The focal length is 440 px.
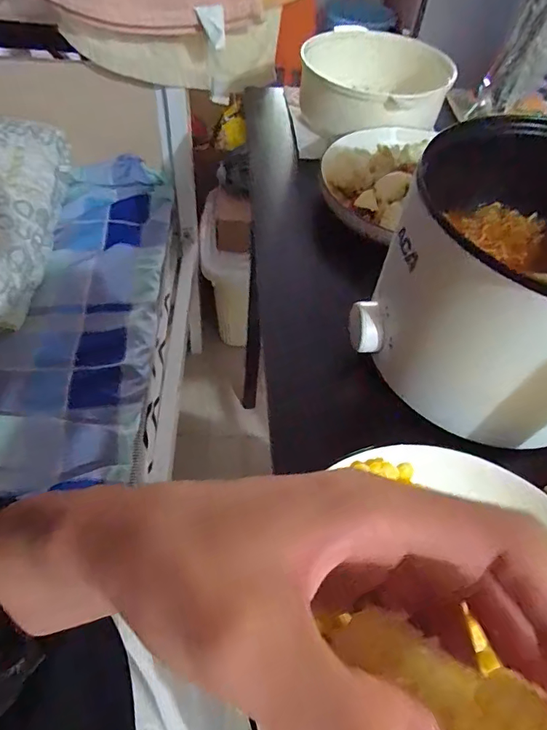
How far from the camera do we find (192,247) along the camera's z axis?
0.926 metres

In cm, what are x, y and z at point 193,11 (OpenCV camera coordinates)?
(-10.4, -45.7, 56.3)

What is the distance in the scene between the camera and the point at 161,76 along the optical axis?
2.177 ft

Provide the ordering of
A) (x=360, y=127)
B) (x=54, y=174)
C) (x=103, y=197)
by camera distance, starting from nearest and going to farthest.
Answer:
(x=360, y=127) < (x=54, y=174) < (x=103, y=197)

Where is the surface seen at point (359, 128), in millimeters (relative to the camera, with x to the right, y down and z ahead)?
(91, -251, 468)

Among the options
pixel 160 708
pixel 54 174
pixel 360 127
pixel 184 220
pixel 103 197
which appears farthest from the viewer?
pixel 184 220

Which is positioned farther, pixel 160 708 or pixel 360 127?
pixel 360 127

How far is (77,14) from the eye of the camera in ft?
1.764

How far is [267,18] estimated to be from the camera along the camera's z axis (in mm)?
619

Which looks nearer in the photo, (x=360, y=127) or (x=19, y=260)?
(x=360, y=127)

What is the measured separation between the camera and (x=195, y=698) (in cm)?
40.2

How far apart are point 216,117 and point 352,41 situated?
2.943ft

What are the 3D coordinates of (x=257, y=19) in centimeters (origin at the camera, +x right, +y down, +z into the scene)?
(-2.1, -46.4, 58.7)

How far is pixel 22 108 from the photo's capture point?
2.472 feet

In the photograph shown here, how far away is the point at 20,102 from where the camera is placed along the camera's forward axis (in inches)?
29.26

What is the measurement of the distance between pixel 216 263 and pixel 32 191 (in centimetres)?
40.8

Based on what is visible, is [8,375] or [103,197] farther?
[103,197]

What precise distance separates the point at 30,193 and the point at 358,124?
0.495 meters

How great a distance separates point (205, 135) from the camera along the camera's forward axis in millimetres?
1369

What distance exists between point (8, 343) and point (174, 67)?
1.558 ft

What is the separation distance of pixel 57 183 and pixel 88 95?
0.540ft

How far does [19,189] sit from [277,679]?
2.423 ft

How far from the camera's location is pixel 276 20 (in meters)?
0.631
